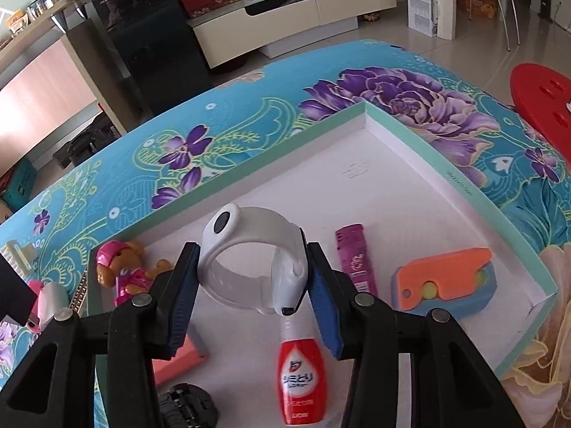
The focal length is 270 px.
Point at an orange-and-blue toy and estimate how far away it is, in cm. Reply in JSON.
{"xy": [458, 281], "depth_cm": 11.3}
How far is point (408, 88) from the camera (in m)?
0.255
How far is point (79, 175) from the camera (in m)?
0.336
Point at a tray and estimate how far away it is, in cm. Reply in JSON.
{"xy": [356, 167], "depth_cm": 21.4}
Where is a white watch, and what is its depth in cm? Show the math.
Pixel: (278, 293)
Edges: (200, 251), (307, 267)
Apparent span = √((307 − 200)² + (267 − 251)²) = 108 px
Actual span ≈ 4.1 cm
Distance from the camera = focal length × actual span / apparent span = 270 × 4.1 / 108 = 10.2 cm
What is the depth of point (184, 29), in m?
1.005
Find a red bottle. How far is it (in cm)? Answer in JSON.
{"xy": [300, 362], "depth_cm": 11.9}
